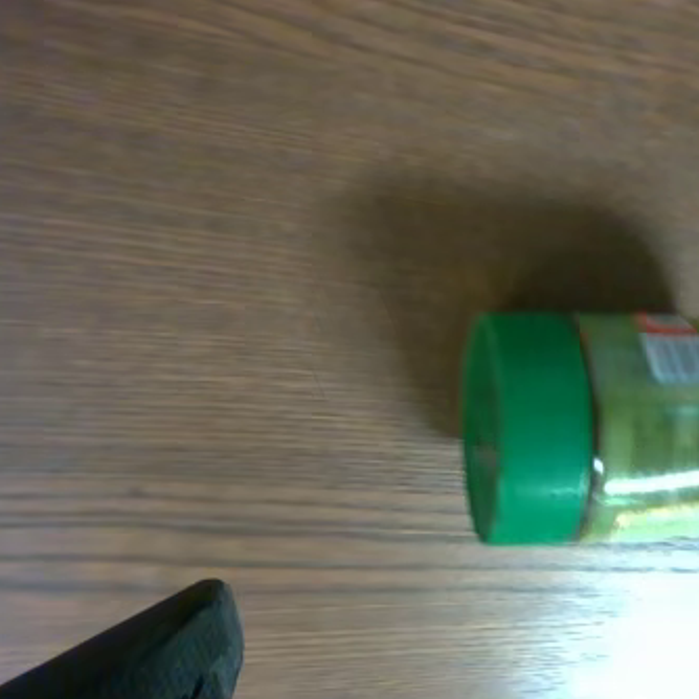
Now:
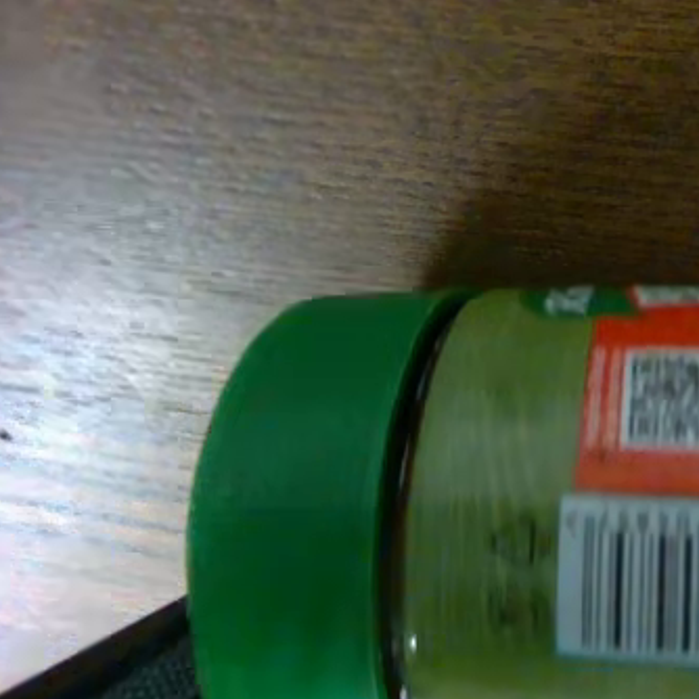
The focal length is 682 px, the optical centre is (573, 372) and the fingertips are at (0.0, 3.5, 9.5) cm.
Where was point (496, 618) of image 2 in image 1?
[640, 441]
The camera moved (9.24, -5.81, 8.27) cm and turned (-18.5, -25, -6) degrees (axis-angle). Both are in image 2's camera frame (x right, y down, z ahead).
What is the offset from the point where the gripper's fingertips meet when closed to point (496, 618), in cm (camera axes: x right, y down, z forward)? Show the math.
Same point in image 1: (640, 441)
Lens distortion: small
With the camera's turn undone = (640, 441) rotated by (18.5, 25, 6) degrees = (987, 234)
Shift in x = 987 - 496 = 491 px
Pixels from centre = 987 - 573 = 414 px
Depth = (focal length × move right - pixels from centre × move ahead) / shift = (682 × 9.24 - 414 × 8.27) / 491 = (6301.68 - 3423.78) / 491 = 2877.9 / 491 = 5.9 cm
Right of the camera = (x - centre x) × depth / focal length = (496 - 573) × 5.9 / 682 = -0.7 cm
Down from the camera = (y - centre y) × depth / focal length = (618 - 372) × 5.9 / 682 = 2.1 cm
From the fingertips = (right, down, depth) - fingertips = (-0.7, 2.1, 5.9) - (0.0, 3.5, 9.5) = (-0.7, -1.4, -3.6) cm
Between the fingers? no
